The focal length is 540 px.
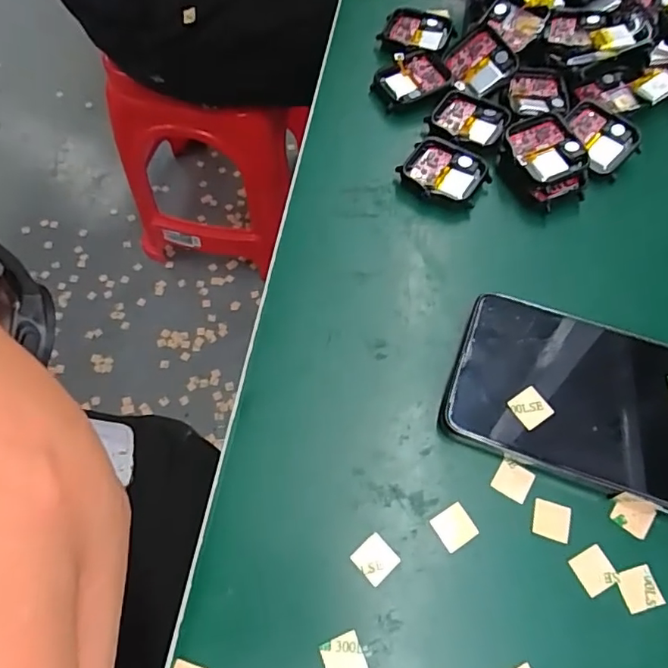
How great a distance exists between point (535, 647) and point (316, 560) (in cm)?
9.2

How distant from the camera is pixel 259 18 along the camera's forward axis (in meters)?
0.64

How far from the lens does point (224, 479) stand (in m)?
0.24

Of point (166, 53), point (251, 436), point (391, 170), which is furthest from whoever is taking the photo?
point (166, 53)

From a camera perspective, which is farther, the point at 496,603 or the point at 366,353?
the point at 366,353

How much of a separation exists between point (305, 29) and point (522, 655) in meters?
0.67

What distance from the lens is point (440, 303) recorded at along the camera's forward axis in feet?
0.92

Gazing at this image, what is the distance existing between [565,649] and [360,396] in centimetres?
13.1

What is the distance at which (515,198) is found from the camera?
0.31 meters

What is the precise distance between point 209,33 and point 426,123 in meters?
0.45

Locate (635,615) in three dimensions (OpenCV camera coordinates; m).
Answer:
(0.121, 0.113, 0.216)

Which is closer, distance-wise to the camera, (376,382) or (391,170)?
(376,382)

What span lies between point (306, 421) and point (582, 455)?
124 mm

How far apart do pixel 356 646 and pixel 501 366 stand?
0.14 metres

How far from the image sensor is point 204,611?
8.51 inches

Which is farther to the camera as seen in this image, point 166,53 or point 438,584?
point 166,53

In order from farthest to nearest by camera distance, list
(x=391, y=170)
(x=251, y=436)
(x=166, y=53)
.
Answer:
(x=166, y=53) > (x=391, y=170) > (x=251, y=436)

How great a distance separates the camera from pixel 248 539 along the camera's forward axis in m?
0.23

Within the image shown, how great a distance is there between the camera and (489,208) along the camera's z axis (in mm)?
312

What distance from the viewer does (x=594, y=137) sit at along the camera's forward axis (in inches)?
12.53

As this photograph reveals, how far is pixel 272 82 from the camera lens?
0.72m

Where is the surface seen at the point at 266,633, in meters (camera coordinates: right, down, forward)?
(-0.027, 0.119, 0.213)

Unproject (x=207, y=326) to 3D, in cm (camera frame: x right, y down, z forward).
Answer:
(-25.1, -1.4, 106.9)
